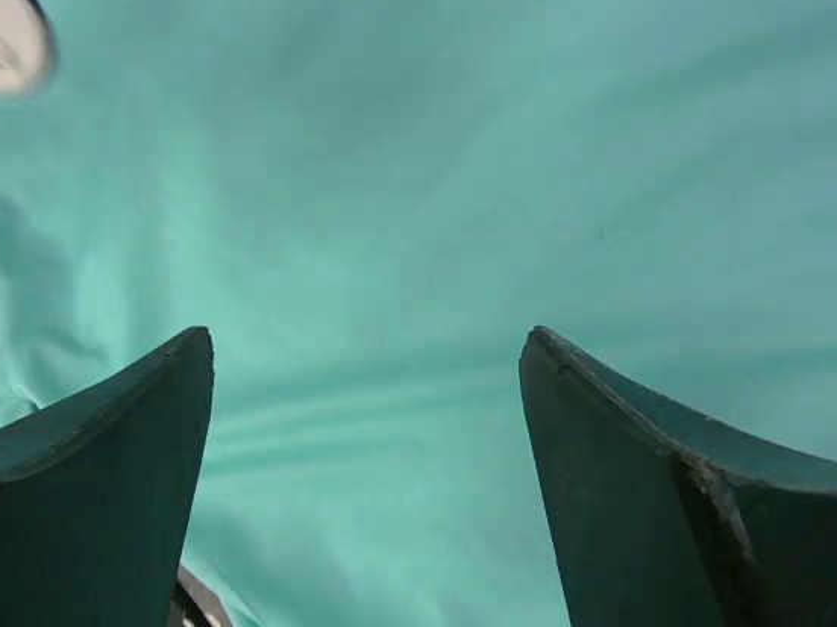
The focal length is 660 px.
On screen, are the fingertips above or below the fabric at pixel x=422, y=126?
below
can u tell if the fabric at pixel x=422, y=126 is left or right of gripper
right
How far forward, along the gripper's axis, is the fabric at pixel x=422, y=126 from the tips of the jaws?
about 13.6 centimetres
